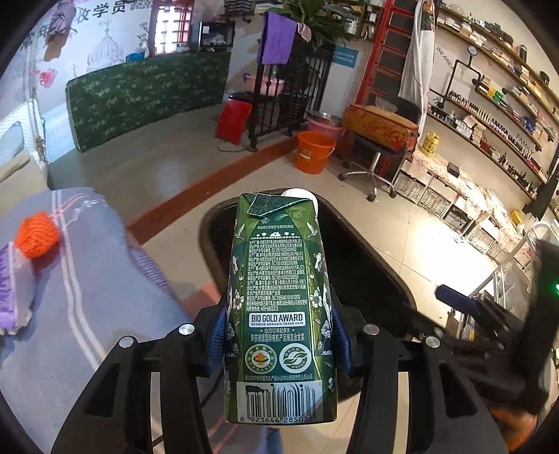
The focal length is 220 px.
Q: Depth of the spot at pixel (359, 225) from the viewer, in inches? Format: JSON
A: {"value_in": 48.6}
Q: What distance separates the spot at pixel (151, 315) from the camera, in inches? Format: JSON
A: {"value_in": 5.0}
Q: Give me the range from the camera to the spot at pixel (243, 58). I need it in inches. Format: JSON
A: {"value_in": 72.7}
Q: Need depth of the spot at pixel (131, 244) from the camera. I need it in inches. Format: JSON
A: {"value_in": 6.7}
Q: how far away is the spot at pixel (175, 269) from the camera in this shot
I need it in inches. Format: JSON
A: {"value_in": 33.2}
